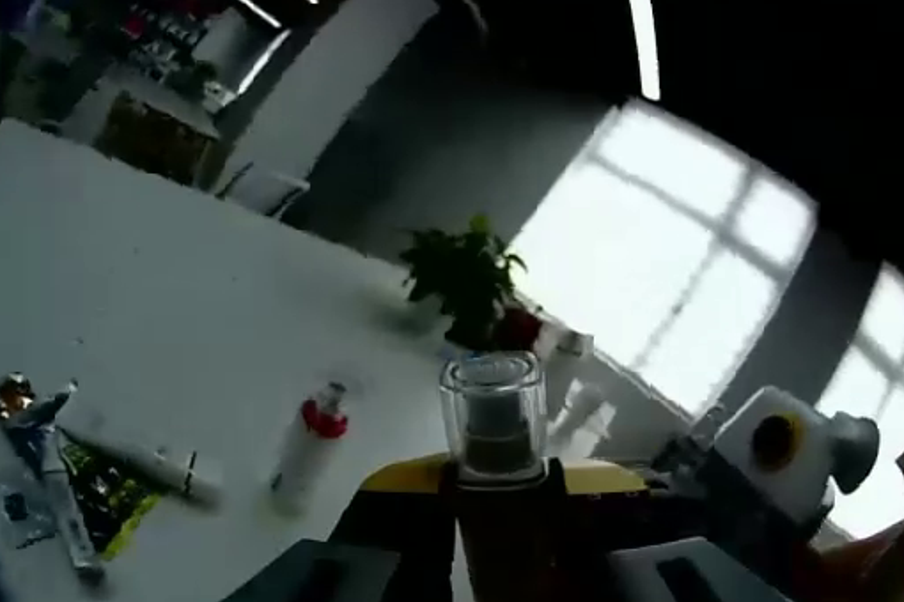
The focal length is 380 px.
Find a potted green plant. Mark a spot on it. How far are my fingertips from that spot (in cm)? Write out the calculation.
Where the fingertips would meet: at (483, 441), depth: about 12.4 cm
Potted green plant: at (465, 268), depth: about 105.7 cm
Ahead = object depth - fingertip depth = 105.7 - 12.4 = 93.3 cm
Right of the fingertips: about -6.8 cm
Down from the fingertips: about -13.1 cm
Distance = sqrt(ahead^2 + right^2 + down^2) = sqrt(93.3^2 + (-6.8)^2 + (-13.1)^2) = 94.5 cm
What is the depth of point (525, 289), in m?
2.520
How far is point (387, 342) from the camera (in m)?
0.867
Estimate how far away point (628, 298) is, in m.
2.262
